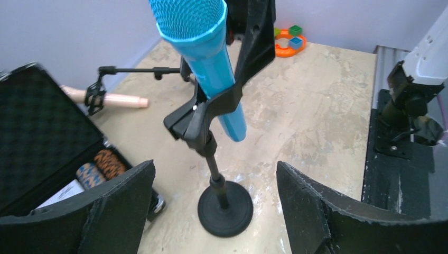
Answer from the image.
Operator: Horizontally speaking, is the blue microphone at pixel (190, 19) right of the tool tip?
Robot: no
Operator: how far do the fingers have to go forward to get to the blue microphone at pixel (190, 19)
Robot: approx. 6.4 centimetres
